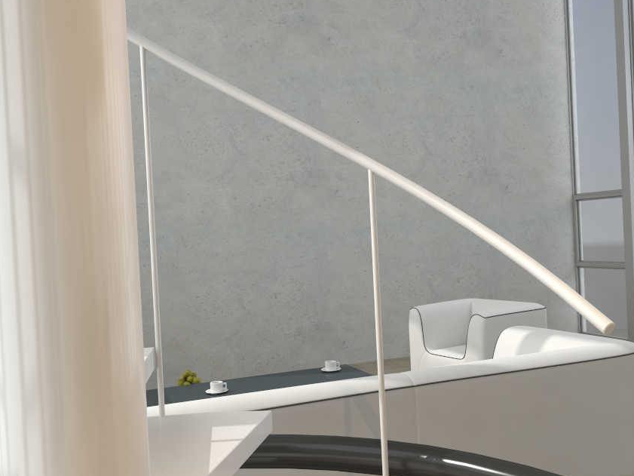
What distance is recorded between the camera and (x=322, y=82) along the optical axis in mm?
6576

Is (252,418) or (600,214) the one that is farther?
(600,214)

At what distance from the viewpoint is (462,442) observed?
9.02 ft

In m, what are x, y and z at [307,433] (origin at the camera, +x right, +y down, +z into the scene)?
(-0.04, 0.73, 2.50)

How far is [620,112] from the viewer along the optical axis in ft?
22.6

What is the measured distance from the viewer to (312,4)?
6548 millimetres

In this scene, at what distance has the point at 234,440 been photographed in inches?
65.5

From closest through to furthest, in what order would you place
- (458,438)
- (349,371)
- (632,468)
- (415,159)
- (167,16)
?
(458,438)
(632,468)
(349,371)
(167,16)
(415,159)

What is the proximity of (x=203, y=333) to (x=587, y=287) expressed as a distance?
4.40 meters

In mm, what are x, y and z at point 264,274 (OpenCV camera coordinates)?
(-492, 343, 6339)

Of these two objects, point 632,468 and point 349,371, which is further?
point 349,371

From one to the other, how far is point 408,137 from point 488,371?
4.41 meters

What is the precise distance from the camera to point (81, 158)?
0.87 meters

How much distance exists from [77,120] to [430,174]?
20.8 feet

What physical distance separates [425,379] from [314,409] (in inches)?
19.7

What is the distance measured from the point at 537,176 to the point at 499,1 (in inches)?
77.4

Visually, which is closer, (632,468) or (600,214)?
(632,468)

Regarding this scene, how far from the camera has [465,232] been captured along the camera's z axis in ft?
23.5

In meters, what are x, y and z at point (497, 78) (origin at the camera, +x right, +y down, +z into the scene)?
(1.99, -1.76, 7.33)

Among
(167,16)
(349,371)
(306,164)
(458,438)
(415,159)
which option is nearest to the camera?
(458,438)

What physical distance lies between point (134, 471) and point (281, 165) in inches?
220

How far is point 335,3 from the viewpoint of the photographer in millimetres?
6639

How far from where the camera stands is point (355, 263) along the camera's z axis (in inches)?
263
